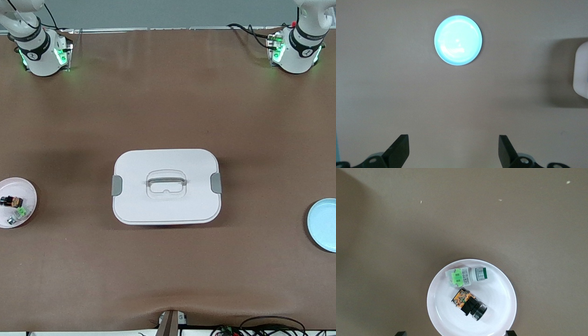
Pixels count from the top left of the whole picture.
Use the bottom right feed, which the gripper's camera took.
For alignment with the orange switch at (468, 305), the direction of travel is right.
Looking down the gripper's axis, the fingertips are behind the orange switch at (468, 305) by 16.5 centimetres.
